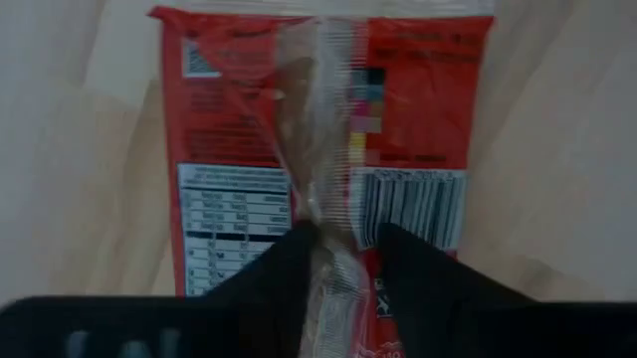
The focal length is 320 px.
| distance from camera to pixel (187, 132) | 0.089 meters. |
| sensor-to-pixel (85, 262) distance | 0.102 meters. |
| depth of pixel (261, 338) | 0.046 meters. |
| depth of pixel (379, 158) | 0.088 meters. |
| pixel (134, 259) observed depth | 0.100 meters. |
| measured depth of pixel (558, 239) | 0.098 meters. |
